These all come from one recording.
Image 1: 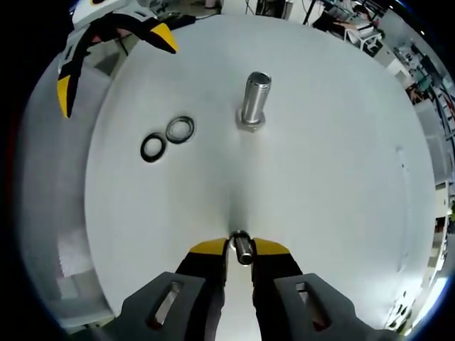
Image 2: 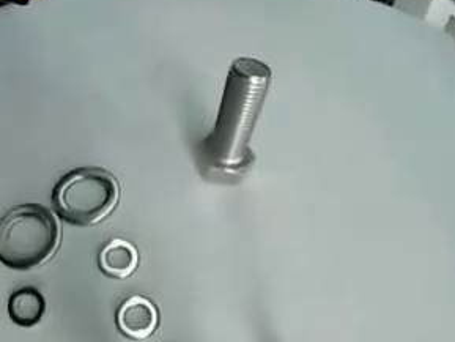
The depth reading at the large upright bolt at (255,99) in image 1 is 11.6 cm.
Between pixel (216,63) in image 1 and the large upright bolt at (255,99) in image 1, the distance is 13.4 cm.
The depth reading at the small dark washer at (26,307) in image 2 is 11.3 cm.
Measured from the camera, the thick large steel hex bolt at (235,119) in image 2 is 15.7 cm away.
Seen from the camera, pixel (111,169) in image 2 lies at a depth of 17.2 cm.
